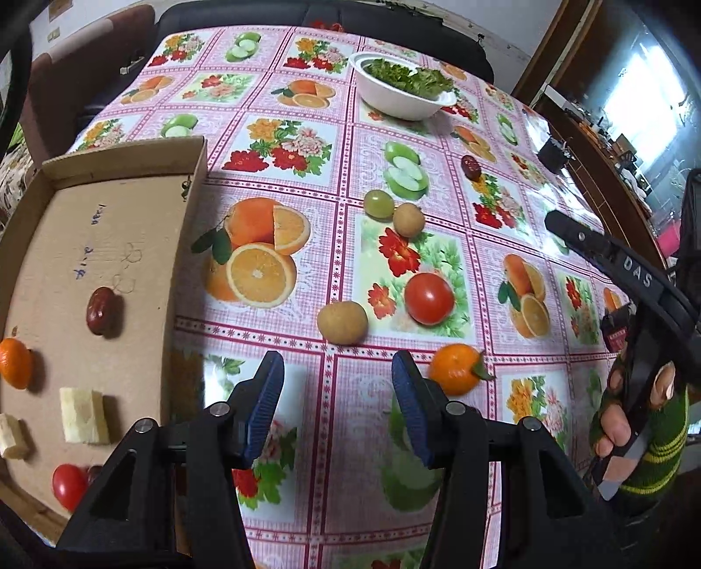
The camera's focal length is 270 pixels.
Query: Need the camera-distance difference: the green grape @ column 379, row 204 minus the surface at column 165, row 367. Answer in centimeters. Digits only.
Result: 9.1
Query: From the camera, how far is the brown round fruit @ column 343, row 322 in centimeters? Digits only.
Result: 14.9
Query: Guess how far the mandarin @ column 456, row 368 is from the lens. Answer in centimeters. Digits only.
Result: 13.9
